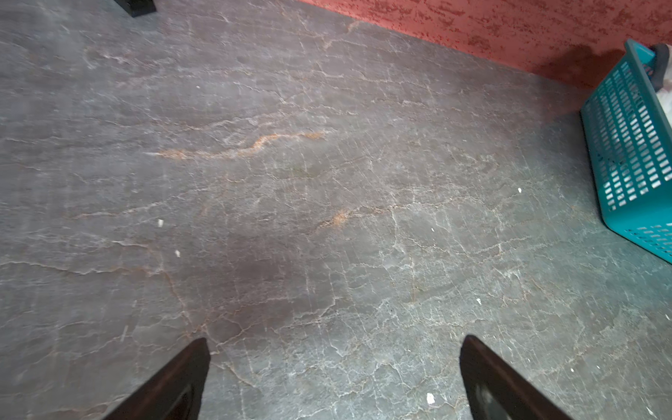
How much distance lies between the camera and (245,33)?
0.332m

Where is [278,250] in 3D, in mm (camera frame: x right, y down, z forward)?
(-51, 34, 227)

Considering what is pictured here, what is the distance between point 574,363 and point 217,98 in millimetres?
455

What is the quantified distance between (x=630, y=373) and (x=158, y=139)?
53.8cm

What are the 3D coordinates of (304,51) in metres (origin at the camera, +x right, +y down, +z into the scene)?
(-0.044, -0.205, 0.348)

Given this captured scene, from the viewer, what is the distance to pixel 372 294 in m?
0.234

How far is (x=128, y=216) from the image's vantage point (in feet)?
0.669

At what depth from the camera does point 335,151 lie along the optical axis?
29.1cm

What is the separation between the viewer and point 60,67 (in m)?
0.240

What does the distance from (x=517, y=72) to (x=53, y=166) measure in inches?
27.28

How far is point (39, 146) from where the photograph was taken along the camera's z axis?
0.677 feet

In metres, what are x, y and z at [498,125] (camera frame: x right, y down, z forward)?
(0.260, -0.127, 0.406)

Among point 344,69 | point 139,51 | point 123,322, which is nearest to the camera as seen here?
point 123,322

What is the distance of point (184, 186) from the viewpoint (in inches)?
8.91

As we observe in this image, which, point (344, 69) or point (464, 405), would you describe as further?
point (344, 69)

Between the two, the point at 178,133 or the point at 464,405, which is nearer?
the point at 464,405

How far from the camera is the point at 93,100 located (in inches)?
9.24

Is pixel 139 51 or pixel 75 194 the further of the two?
pixel 139 51

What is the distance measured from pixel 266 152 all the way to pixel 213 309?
0.482 ft

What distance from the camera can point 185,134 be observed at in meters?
0.247

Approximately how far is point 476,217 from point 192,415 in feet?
1.042

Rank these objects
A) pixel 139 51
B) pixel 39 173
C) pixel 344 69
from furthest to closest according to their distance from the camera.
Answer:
pixel 344 69
pixel 139 51
pixel 39 173

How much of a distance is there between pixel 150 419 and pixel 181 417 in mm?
19
